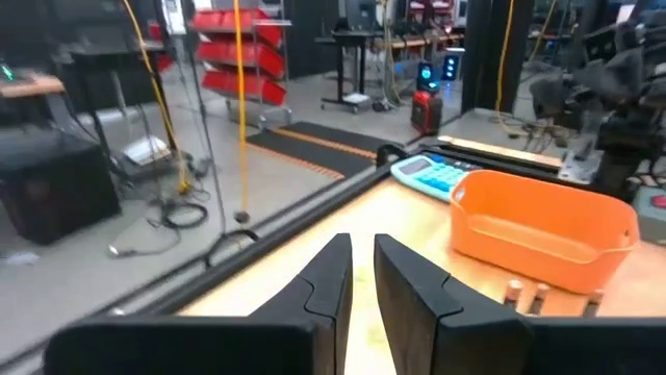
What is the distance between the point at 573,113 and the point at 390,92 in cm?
409.8

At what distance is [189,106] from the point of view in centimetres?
414.6

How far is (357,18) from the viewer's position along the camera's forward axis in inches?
152.08

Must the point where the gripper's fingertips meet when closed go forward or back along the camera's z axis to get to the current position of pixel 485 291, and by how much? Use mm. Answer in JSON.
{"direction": "forward", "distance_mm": 299}

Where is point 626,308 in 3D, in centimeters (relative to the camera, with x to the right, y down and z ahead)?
(33.3, 13.5, 38.1)

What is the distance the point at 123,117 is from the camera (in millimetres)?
3418

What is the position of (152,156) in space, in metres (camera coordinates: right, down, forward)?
(-1.401, -0.260, 2.560)

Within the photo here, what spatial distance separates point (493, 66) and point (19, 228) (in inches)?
164.02

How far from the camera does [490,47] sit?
3.539m

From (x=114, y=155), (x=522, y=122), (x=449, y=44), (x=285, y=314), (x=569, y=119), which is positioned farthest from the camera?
(x=449, y=44)

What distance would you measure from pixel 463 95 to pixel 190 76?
3227 millimetres

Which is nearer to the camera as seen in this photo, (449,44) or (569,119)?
(569,119)

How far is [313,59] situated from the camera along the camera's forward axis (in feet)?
16.828

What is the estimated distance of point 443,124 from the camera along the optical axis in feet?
12.074

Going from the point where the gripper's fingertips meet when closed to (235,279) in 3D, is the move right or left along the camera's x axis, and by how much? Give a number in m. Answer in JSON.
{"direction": "left", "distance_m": 0.138}

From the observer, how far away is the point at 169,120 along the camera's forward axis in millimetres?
2759

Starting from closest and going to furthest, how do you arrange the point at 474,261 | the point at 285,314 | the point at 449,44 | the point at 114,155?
1. the point at 285,314
2. the point at 474,261
3. the point at 114,155
4. the point at 449,44

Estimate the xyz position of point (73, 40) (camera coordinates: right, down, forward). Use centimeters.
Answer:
(-166.4, -95.4, 211.2)

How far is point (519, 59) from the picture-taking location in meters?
3.507

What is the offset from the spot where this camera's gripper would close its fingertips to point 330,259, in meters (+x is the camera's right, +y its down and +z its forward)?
(-0.011, -0.002, -0.025)

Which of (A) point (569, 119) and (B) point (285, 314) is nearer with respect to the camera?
(B) point (285, 314)

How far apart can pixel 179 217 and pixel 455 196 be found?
6.668 ft

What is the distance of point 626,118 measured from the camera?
53.2 centimetres

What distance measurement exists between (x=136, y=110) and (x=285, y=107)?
5.089 feet

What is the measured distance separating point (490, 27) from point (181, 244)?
11.624 feet

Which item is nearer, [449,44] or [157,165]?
[157,165]

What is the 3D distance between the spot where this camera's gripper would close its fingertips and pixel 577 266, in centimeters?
38.0
